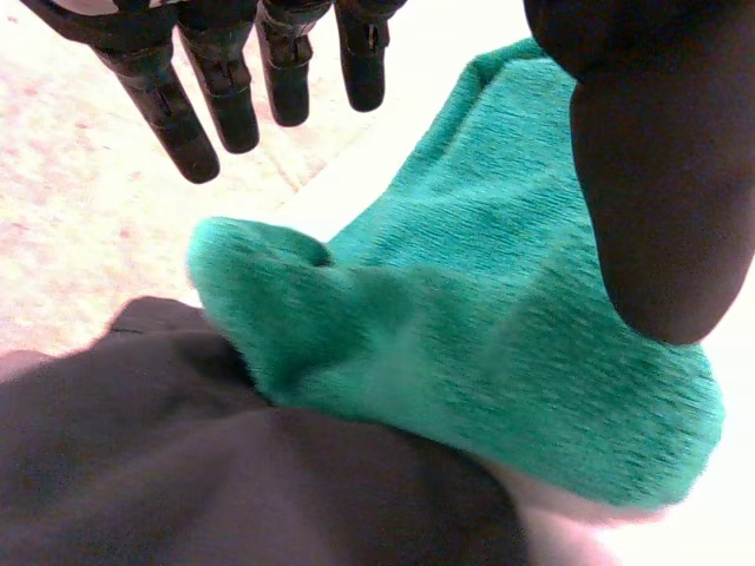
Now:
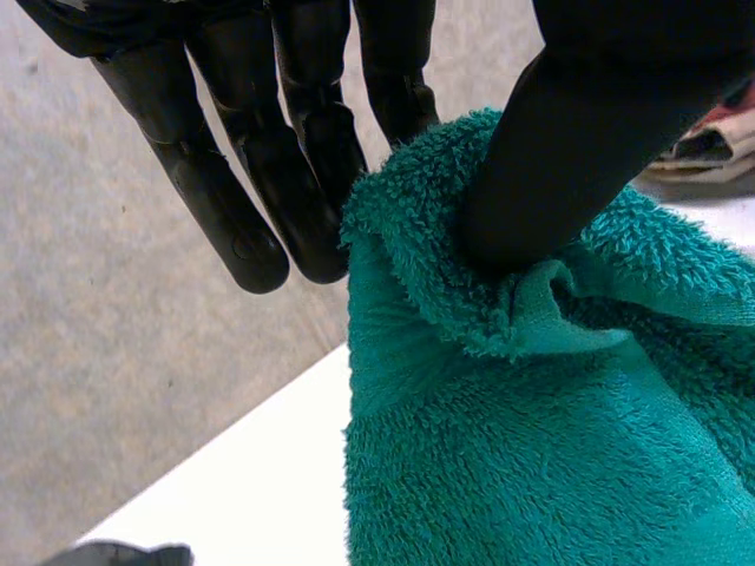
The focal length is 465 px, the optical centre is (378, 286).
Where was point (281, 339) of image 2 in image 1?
[243, 177]
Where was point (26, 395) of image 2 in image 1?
out of view
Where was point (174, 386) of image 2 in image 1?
[129, 236]
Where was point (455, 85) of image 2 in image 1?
out of view
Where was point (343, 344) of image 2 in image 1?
[315, 179]
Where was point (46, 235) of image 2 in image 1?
out of view
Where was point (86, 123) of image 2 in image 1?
out of view
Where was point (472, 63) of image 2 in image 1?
out of view
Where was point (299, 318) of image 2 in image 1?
[259, 153]
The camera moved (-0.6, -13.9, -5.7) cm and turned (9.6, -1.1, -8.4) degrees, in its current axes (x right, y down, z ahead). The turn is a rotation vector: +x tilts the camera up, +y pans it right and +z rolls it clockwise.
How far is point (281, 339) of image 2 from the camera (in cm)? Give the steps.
In image 1: (243, 177)
Lens distortion: small
Corrected for the turn = (243, 177) rotated by (-9.6, 1.1, 8.4) degrees = (267, 240)
Parallax in y = 240 − 339 = -99 px
Pixels from centre = 240 − 286 = -46 px
Depth = (focal length × move down − pixels from centre × move ahead) / parallax = (465 × (-13.9) − (-46) × (-5.7)) / (-99) = (-6463.5 − 262.2) / (-99) = -6725.7 / (-99) = 67.9 cm
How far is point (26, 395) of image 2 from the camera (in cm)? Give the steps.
In image 1: out of view, so can't triangulate
Depth by eye ≈ 52.8 cm
